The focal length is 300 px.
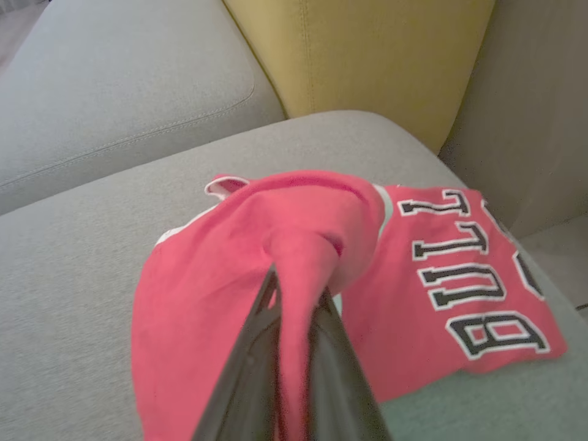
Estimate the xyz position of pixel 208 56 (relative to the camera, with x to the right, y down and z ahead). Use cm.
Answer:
(-15.3, -29.4, 55.8)

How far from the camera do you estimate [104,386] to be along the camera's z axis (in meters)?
0.187

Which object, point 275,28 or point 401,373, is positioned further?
point 275,28

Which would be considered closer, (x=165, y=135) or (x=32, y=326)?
(x=32, y=326)

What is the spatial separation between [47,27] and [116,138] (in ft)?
1.998

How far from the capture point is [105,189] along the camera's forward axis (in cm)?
32.8

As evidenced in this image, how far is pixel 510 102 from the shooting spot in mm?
480

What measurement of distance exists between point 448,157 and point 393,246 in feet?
1.823

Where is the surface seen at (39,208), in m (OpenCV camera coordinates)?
(-0.279, -0.013, 0.322)

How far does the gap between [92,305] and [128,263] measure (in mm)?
42

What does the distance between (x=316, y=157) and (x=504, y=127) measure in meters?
0.380

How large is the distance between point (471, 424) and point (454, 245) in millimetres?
110

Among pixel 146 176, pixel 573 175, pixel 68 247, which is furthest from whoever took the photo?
pixel 573 175

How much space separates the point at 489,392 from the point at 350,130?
0.951 feet

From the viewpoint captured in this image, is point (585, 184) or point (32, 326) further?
point (585, 184)

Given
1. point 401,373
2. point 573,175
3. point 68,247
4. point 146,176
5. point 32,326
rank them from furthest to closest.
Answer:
point 573,175 > point 146,176 > point 68,247 > point 32,326 > point 401,373

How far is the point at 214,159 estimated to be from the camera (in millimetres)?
341

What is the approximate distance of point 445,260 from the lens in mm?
202

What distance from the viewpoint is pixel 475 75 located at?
20.42 inches

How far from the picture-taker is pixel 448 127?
592 mm

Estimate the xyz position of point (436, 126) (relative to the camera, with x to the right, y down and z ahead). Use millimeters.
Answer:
(264, -174, 575)

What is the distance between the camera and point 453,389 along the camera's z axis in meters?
0.176

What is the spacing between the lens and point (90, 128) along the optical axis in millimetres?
459
